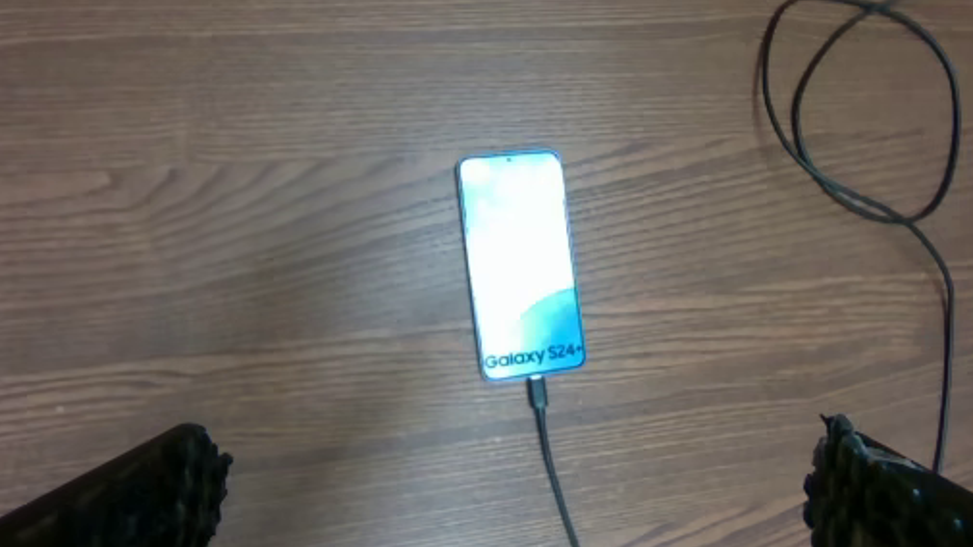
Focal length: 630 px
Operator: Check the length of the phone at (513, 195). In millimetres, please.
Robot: 157
